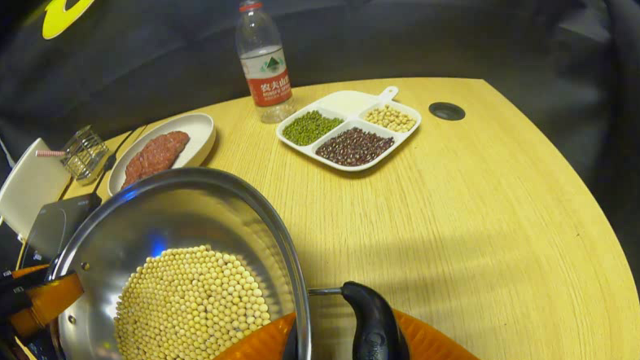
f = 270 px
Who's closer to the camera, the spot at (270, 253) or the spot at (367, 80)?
spot at (270, 253)
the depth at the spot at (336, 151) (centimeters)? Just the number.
29
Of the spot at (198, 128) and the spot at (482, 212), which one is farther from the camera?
spot at (198, 128)
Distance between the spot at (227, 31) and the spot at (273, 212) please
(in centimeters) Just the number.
46
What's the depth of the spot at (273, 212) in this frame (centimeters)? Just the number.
15
